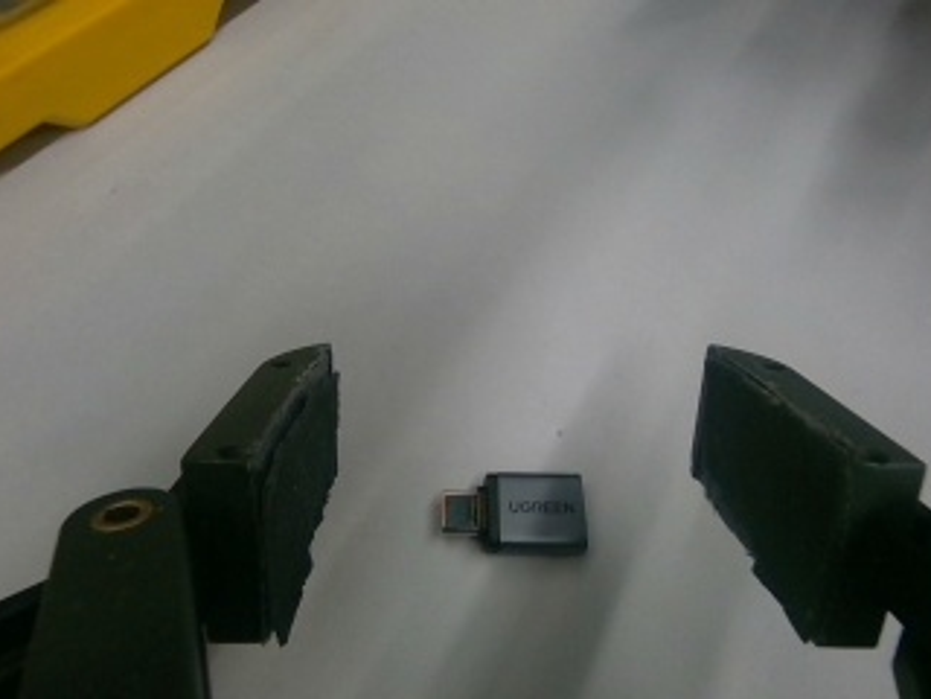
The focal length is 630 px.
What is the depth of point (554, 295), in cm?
15.4
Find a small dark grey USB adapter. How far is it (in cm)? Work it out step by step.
Pixel: (525, 511)
Opposite edges: (443, 514), (583, 514)
Apparent size = 583 - 443 = 140 px
True size: about 2.6 cm
Distance = focal length * true size / apparent size = 630 * 2.6 / 140 = 11.7 cm
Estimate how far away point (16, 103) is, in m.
0.15
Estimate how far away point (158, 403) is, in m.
0.13
